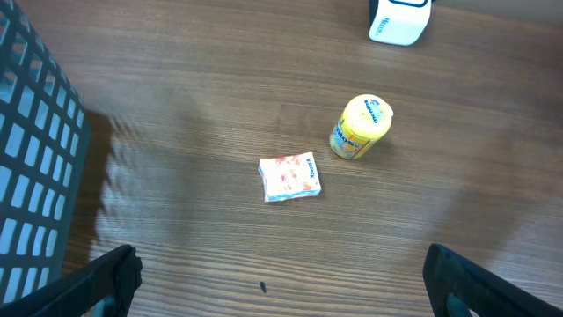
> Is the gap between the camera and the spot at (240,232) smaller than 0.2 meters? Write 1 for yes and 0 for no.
0
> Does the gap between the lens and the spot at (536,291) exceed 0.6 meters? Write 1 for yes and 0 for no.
0
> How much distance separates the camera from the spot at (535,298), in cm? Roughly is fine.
around 6 centimeters
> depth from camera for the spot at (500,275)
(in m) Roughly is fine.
around 0.38 meters
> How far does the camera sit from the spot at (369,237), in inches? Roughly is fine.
around 15 inches
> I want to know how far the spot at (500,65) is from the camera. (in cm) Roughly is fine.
around 52 centimeters
